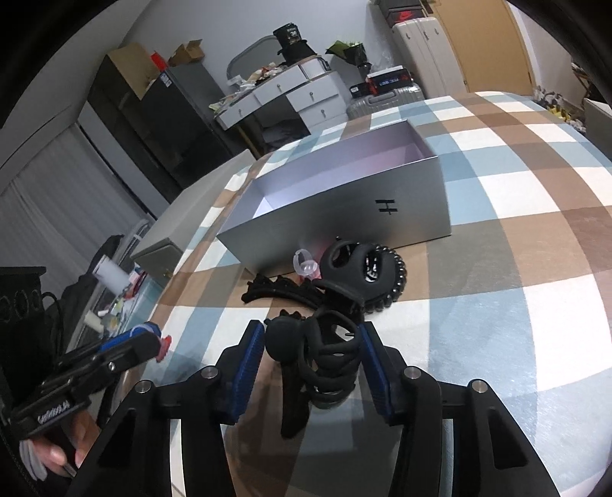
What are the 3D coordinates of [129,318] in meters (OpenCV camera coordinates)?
(-0.653, 0.190, 0.642)

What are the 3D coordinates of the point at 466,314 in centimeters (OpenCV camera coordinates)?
(8.8, 2.8, 11.2)

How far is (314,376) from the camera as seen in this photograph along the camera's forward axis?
0.335 ft

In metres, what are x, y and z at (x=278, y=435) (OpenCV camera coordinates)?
(-0.021, 0.104, 0.117)

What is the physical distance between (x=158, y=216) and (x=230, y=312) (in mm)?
3276

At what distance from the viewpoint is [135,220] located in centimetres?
258.2

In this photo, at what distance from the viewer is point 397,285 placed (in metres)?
0.141

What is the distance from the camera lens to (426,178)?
0.123 m

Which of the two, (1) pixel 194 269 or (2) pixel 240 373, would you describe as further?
(1) pixel 194 269

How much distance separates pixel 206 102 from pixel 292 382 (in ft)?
7.231

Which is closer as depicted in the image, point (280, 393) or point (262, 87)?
point (280, 393)

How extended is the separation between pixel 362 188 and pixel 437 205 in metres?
0.051

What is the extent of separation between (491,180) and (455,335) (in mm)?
154

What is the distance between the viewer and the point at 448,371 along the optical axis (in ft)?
0.322

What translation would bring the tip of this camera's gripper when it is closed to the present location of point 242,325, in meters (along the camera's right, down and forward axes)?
(-0.063, 0.017, 0.069)

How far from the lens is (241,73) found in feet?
4.845

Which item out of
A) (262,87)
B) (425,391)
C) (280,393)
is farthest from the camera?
(262,87)

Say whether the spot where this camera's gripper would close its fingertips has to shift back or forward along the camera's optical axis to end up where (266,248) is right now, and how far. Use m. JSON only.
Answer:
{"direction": "forward", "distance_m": 0.062}

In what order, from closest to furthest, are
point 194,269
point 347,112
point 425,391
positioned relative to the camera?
point 425,391 < point 194,269 < point 347,112

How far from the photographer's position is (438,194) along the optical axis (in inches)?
5.06

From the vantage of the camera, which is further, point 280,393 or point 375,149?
point 375,149

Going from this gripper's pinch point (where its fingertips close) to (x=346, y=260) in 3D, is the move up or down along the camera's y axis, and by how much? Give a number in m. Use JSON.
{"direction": "up", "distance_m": 0.040}

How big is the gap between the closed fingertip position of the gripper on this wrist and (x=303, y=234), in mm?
75

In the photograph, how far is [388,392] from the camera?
0.068m

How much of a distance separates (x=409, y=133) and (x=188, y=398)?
9.47 inches

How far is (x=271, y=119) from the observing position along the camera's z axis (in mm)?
1857

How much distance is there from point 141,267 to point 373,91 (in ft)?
4.549
